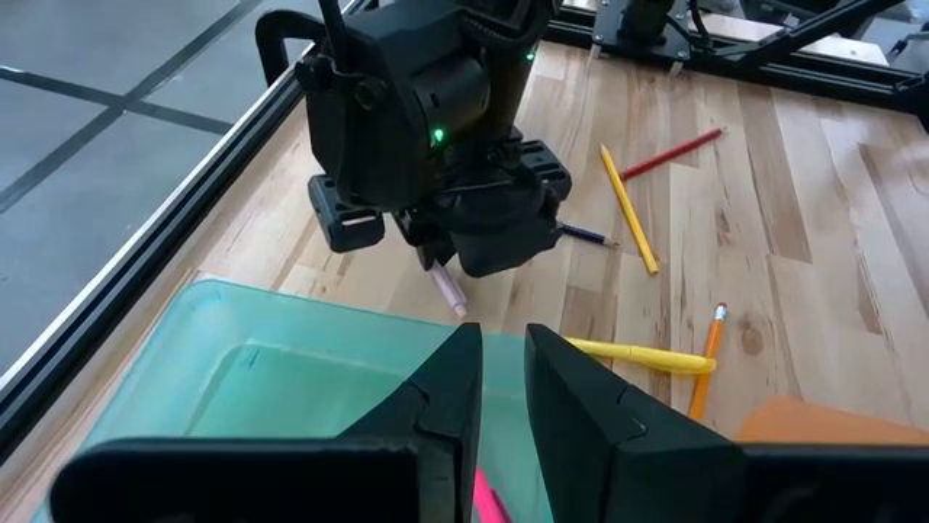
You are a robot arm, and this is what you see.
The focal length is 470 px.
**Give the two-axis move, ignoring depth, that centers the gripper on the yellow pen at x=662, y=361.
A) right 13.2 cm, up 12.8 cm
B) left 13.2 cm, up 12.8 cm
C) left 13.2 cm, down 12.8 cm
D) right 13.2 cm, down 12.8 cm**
D

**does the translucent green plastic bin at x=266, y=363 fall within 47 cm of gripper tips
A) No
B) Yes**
B

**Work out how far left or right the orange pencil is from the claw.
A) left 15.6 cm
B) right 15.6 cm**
B

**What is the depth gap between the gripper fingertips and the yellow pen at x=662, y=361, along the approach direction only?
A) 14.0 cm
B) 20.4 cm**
B

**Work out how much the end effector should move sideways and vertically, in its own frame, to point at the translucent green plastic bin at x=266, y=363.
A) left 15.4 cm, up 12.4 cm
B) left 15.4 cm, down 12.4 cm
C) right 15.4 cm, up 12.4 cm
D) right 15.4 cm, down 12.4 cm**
B

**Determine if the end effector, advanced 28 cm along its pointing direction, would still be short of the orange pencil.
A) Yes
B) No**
B

